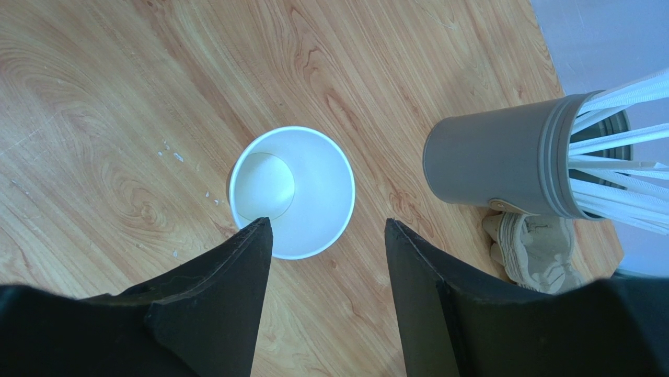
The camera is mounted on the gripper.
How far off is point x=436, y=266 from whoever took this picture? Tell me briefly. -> About 90 mm.
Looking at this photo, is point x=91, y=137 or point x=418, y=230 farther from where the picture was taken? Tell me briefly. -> point x=418, y=230
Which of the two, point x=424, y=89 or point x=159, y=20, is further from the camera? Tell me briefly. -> It would be point x=424, y=89.
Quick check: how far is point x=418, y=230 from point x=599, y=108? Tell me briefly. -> Estimated: 202 mm.
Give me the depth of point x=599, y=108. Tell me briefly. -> Approximately 271 mm.
